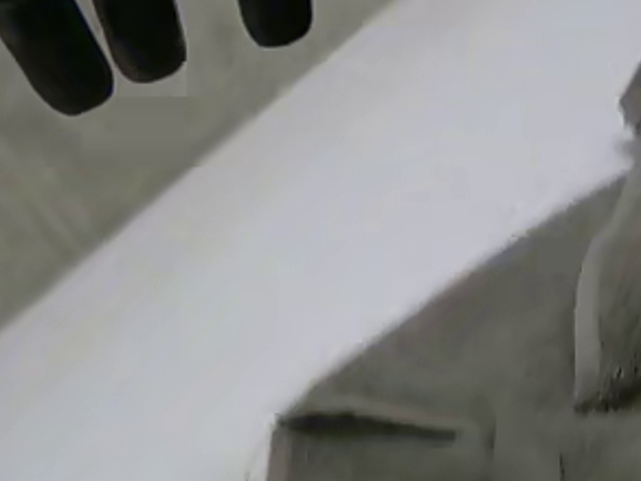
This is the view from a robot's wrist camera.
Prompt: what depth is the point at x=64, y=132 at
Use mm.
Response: 694 millimetres

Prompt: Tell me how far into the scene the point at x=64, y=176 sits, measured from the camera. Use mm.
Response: 697 millimetres

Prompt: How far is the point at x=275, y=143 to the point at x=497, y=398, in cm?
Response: 44.4 centimetres

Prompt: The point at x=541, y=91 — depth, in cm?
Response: 50.6 centimetres

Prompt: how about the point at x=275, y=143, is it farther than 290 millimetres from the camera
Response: Yep

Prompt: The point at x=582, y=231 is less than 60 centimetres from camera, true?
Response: Yep

